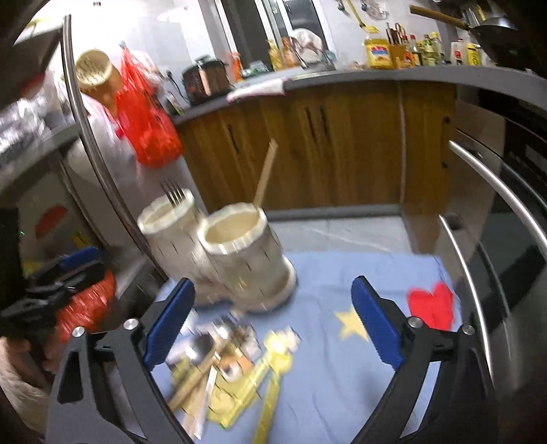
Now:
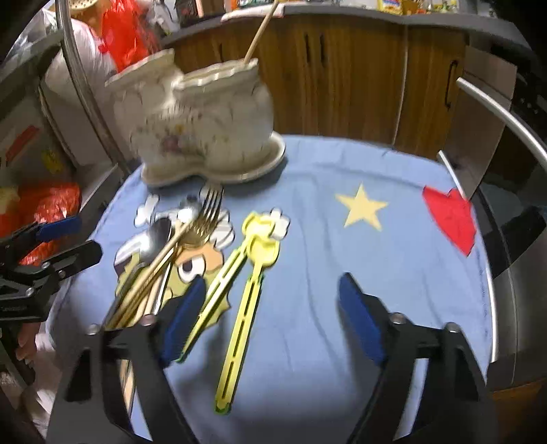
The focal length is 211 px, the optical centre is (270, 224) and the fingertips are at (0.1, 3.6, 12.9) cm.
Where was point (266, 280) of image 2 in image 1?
[283, 381]
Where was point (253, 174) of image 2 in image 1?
[271, 302]
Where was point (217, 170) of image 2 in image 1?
[242, 299]
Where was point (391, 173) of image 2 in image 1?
[382, 283]
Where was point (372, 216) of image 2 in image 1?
[361, 327]
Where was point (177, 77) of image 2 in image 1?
[201, 223]
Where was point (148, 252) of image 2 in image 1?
[196, 359]
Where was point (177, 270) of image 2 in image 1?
[220, 372]
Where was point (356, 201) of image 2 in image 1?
[349, 316]
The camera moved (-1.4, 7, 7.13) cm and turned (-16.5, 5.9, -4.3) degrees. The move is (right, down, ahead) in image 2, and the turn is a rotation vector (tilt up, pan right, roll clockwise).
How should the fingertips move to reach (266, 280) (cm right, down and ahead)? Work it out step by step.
Match in image 1: (283, 381)
Lens distortion: too large to triangulate
Estimated depth: about 15.1 cm
Right of the camera = (x - centre x) * depth / focal length = (266 - 270) * 15.1 / 211 = -0.3 cm
Down from the camera = (y - centre y) * depth / focal length = (280 - 224) * 15.1 / 211 = 4.0 cm
From the fingertips = (right, down, depth) - fingertips = (-0.3, 4.0, 15.1) - (0.1, 3.6, 12.9) = (-0.4, 0.4, 2.2) cm
Would closing now pinch that exact spot? no
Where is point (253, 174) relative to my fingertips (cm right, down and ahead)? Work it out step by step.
Match in image 1: (271, 302)
Lens distortion: too large to triangulate
Estimated depth: about 19.4 cm
Right of the camera = (x - centre x) * depth / focal length = (253 - 270) * 19.4 / 211 = -1.6 cm
Down from the camera = (y - centre y) * depth / focal length = (174 - 224) * 19.4 / 211 = -4.6 cm
From the fingertips = (right, down, depth) - fingertips = (-1.6, -4.6, 19.4) - (0.1, 3.6, 12.9) = (-1.7, -8.2, 6.5) cm
Would closing now pinch that exact spot? no
